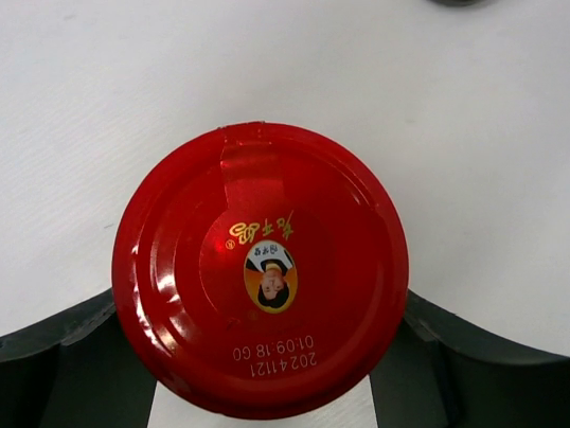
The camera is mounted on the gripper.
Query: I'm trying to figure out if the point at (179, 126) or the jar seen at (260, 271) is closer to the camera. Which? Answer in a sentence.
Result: Of the point at (179, 126) and the jar seen at (260, 271), the camera is closer to the jar seen at (260, 271).
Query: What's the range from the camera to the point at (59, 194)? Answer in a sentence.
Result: In camera coordinates, the point at (59, 194) has a depth of 22.3 centimeters.
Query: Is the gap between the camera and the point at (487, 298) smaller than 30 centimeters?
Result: Yes.
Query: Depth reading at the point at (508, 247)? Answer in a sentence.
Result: The point at (508, 247) is at a depth of 22.2 centimeters.
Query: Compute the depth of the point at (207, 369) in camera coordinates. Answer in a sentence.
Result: From the lens, the point at (207, 369) is about 8.2 centimeters away.
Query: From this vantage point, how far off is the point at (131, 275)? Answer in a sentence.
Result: From the viewpoint of this photo, the point at (131, 275) is 8.5 centimeters away.
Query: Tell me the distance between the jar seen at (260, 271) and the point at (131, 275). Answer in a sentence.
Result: The real-world distance between the jar seen at (260, 271) and the point at (131, 275) is approximately 2.7 centimeters.
